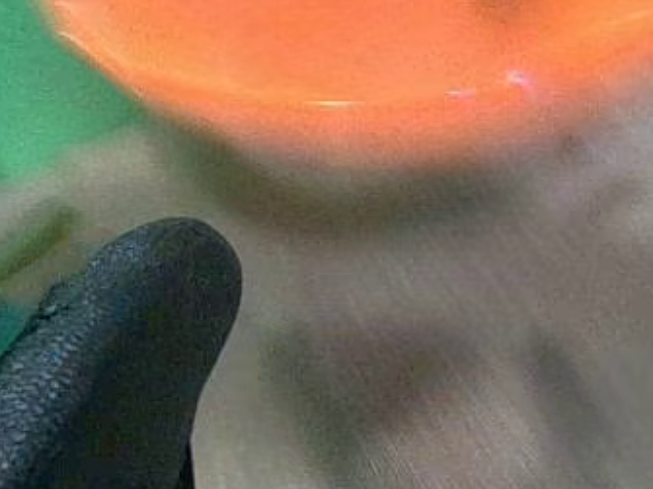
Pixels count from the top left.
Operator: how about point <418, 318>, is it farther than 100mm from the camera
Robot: Yep
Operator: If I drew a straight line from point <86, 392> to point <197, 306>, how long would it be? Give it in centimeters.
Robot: 2.6cm
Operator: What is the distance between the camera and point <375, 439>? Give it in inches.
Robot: 10.0in
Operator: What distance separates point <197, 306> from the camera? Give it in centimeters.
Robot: 9.3cm
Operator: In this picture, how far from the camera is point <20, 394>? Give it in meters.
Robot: 0.067m
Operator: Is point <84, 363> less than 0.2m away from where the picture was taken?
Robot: Yep
